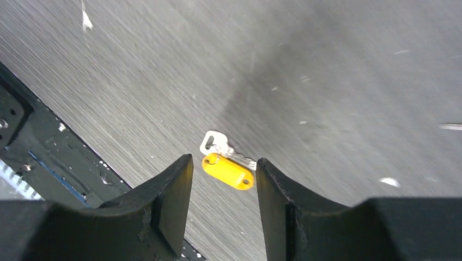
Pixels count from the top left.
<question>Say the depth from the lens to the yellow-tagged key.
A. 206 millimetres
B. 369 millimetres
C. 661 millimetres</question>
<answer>A.</answer>
